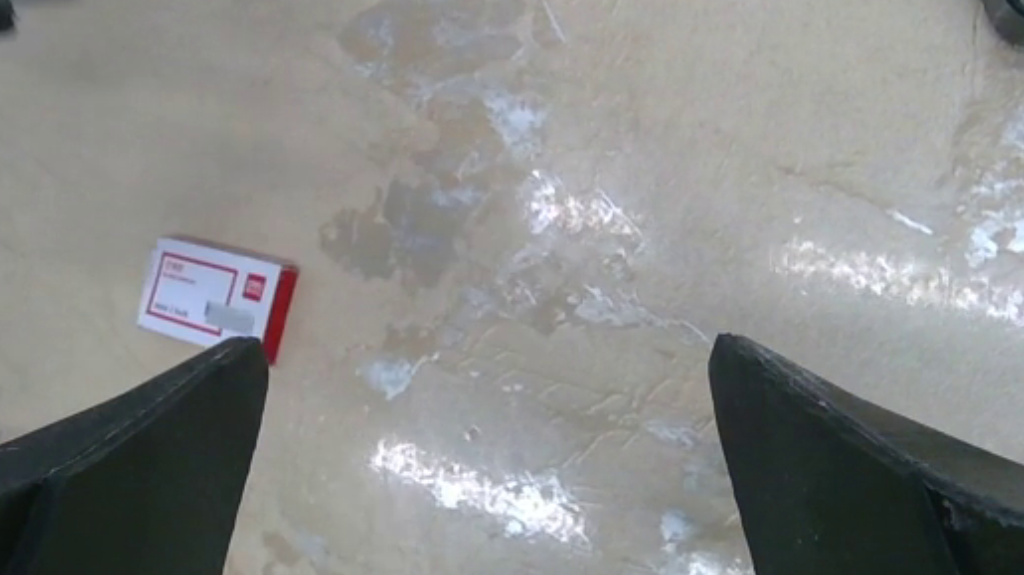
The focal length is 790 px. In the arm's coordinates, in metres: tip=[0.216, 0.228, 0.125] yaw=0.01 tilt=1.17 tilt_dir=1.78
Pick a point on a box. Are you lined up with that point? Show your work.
Box: at (211, 293)
Going straight down, the gripper lands at: (639, 394)
Offset right in the image ≈ -0.166 m
Offset up in the image ≈ 0.044 m
Image right, in the arm's axes = (cos(yaw), sin(yaw)) = (cos(0.01), sin(0.01)) = (1.000, 0.010)
Image up, in the arm's axes = (-sin(yaw), cos(yaw)) = (-0.010, 1.000)
Move = offset right · image right + offset up · image up = -0.166 · (1.000, 0.010) + 0.044 · (-0.010, 1.000) = (-0.166, 0.042) m
New position = tip + move = (0.216, 0.228) + (-0.166, 0.042) = (0.050, 0.270) m
Distance to move = √((-0.166)² + 0.042²) = 0.171 m
Lined up (within 0.02 m)? 0.171 ≥ 0.02, so no
